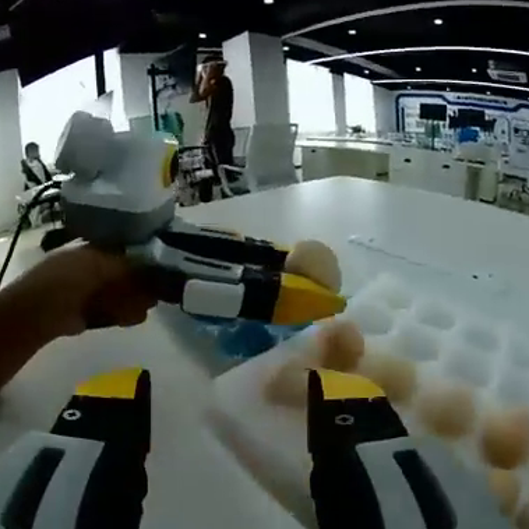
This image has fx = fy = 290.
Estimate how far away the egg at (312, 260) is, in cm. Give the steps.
Real span ~ 3.5 cm
Opposite edges: (290, 251), (339, 272)
Span in pixels = sqrt((339 - 290)**2 + (272 - 251)**2) = 53 px
Distance = focal length * real span / span in pixels = 290 * 3.5 / 53 = 19.2 cm
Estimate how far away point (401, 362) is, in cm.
16.2
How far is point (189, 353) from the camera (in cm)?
26.7
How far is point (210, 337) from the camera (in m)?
0.290
